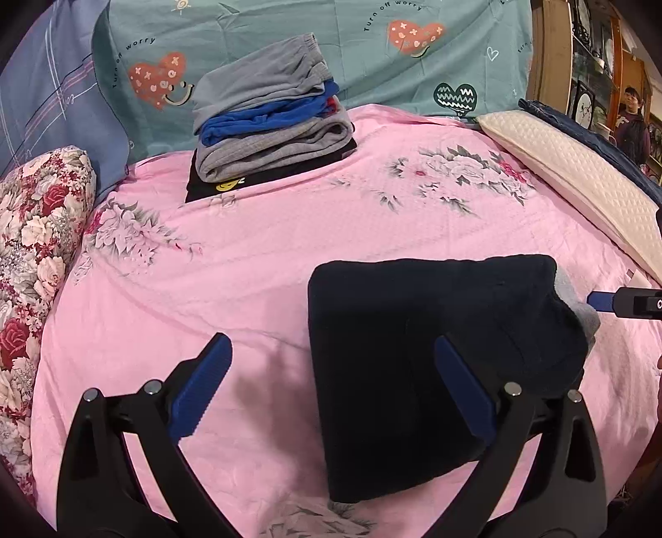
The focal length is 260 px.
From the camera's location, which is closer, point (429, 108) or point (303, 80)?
point (303, 80)

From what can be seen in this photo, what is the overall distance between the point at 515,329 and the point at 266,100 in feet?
1.296

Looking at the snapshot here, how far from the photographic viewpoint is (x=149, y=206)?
0.355 meters

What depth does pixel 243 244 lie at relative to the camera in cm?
29.7

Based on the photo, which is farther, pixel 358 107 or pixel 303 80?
pixel 358 107

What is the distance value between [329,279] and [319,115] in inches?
11.09

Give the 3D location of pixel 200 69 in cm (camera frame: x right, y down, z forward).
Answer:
(-27.3, -40.4, 36.3)

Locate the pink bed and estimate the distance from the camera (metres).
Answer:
[248, 257], 0.284 metres

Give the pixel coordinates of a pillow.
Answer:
(41, 231)

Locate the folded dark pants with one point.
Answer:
(434, 364)

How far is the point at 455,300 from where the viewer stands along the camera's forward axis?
0.501 ft

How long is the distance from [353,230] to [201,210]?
0.223 m

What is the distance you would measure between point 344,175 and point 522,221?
0.301 metres

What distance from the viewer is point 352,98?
1.646ft

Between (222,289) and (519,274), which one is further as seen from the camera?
(222,289)

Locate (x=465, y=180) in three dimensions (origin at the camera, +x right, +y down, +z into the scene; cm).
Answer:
(23.5, -14.5, 38.4)

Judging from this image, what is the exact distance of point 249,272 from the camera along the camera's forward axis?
26.9 cm

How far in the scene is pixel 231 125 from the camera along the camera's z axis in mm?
307

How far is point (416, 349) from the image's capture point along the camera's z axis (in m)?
0.141

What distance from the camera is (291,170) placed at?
36.4 cm
